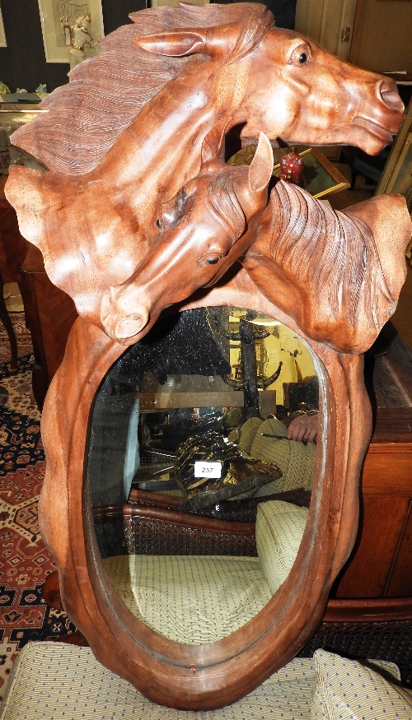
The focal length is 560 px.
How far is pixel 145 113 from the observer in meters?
0.50

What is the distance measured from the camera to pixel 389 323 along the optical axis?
1016 mm

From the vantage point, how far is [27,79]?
10.8 feet

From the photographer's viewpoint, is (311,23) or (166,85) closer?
(166,85)

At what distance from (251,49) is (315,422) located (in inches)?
17.6

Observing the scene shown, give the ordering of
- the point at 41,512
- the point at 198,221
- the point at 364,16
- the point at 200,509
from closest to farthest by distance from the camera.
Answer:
the point at 198,221 → the point at 41,512 → the point at 200,509 → the point at 364,16

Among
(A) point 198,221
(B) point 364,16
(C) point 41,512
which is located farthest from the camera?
(B) point 364,16

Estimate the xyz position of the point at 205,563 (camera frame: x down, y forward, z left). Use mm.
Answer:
(325, 892, 1)

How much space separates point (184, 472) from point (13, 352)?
1802 mm

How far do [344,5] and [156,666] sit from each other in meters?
3.89

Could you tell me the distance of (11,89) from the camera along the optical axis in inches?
131

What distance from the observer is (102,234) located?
1.68 ft

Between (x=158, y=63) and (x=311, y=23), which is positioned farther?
(x=311, y=23)

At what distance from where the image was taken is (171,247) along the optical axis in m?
0.46

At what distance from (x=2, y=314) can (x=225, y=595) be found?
1774 mm

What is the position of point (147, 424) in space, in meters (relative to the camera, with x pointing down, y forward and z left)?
(0.09, 0.77, 0.08)

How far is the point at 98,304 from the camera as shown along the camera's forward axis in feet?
1.68

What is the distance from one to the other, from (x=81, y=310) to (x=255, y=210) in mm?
185

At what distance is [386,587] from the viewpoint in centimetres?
94

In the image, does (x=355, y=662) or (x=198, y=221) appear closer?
(x=198, y=221)

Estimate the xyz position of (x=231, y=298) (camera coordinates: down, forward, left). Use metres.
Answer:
(-0.07, 0.66, -0.03)

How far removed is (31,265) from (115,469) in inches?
36.9

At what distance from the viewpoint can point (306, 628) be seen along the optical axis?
81cm
